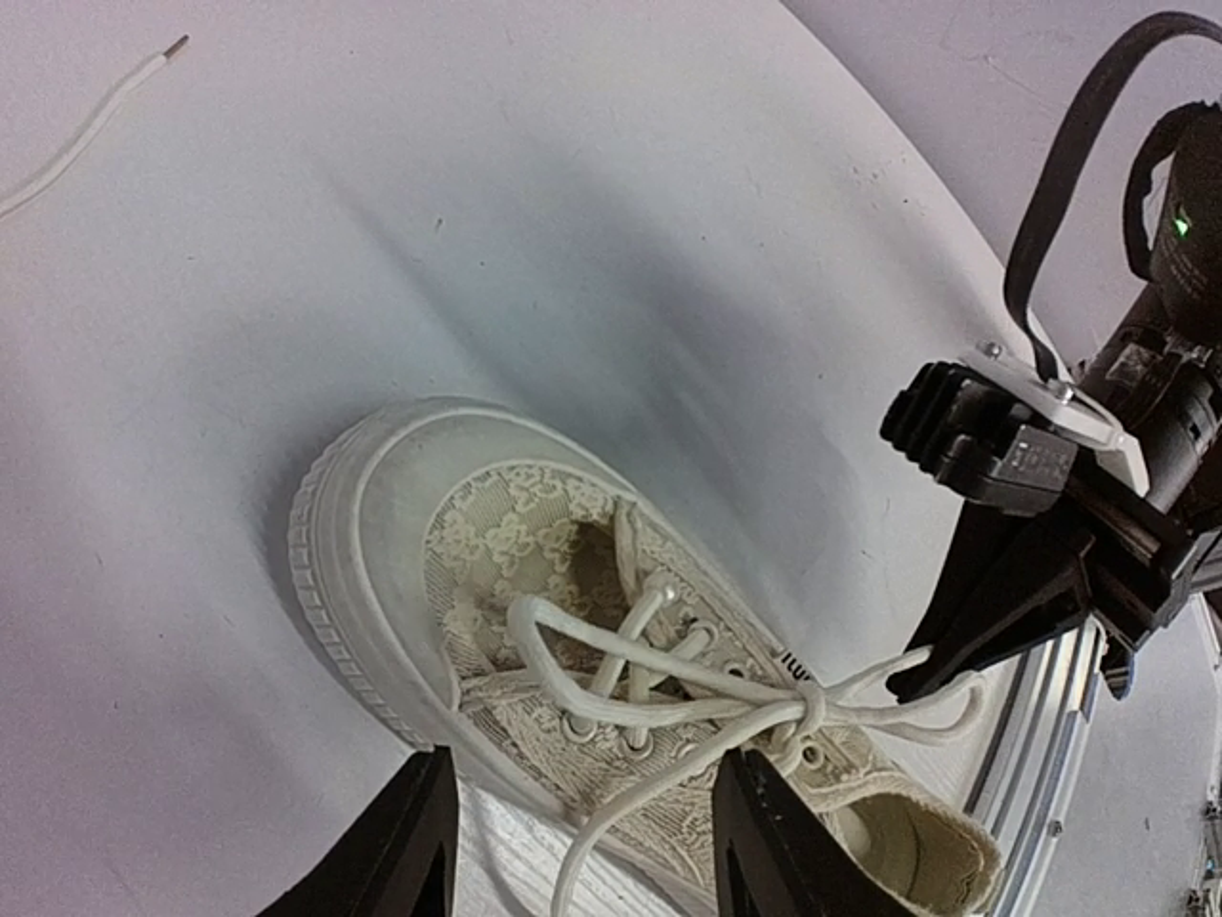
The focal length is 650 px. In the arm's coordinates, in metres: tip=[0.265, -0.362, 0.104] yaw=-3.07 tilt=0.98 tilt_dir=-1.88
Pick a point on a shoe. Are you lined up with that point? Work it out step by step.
Shoe: at (440, 533)
Where the gripper would land if lowered vertically: (482, 758)
Error right in the image ≈ -0.015 m
Error up in the image ≈ 0.051 m
Image right, in the arm's axes = (cos(yaw), sin(yaw)) = (cos(-3.07), sin(-3.07)) = (-0.997, -0.072)
Image up, in the arm's axes = (-sin(yaw), cos(yaw)) = (0.072, -0.997)
Move = error right × image right + error up × image up = -0.015 × (-0.997, -0.072) + 0.051 × (0.072, -0.997) = (0.019, -0.050) m
New position = tip + move = (0.265, -0.362) + (0.019, -0.050) = (0.284, -0.412) m
Length of the move = √(0.019² + (-0.050)²) = 0.053 m
Lined up (within 0.02 m)? 0.053 ≥ 0.02, so no
